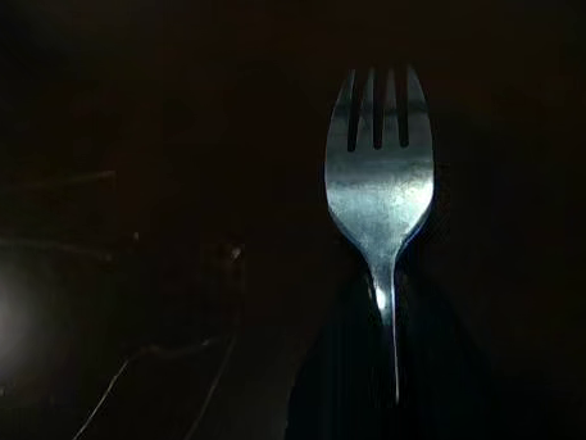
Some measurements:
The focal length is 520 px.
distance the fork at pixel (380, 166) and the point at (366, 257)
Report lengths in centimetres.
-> 2.1 centimetres
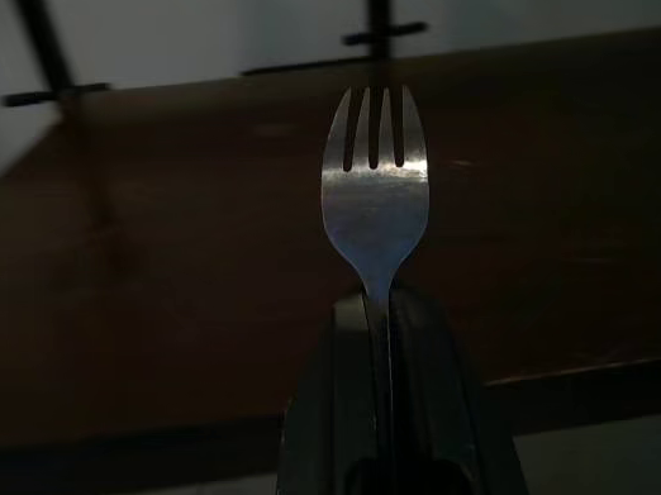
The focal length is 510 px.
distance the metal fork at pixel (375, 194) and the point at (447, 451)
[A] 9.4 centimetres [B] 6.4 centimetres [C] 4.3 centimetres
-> [B] 6.4 centimetres
